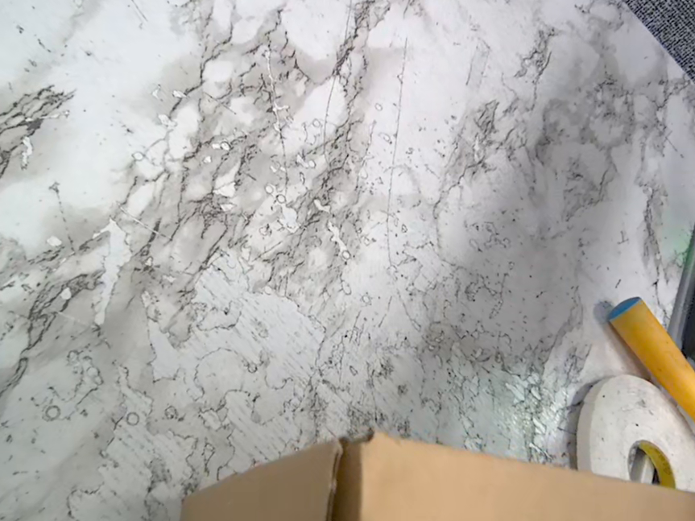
The distance between the lens and the flat white tape roll @ (635, 436) is 352 millimeters.
Behind pixel (339, 328), at a greater camera distance, sits pixel (686, 466), by 75 millimeters.
Between pixel (237, 275) and pixel (244, 6), the object deeper in the scene is pixel (244, 6).
Measured from the camera, pixel (41, 167) is 248 millimeters away.
The depth of the yellow plastic scoop @ (667, 374) is 375 millimeters.
Pixel (454, 254) has a depth from the camera of 351 millimeters.
A string stretched from the flat white tape roll @ (635, 436) to the yellow plastic scoop @ (667, 374) would measure 53 millimeters.
The photo places pixel (361, 113) at a depth of 359 millimeters.
